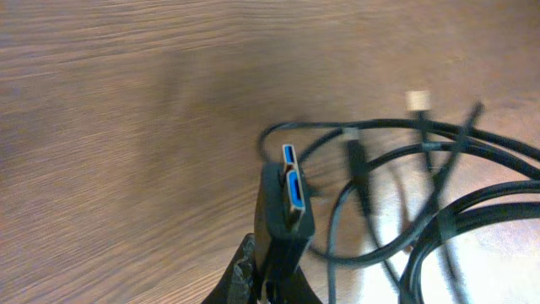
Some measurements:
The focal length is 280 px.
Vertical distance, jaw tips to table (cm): 13
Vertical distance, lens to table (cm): 23
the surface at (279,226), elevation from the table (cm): 17
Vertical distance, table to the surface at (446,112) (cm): 0
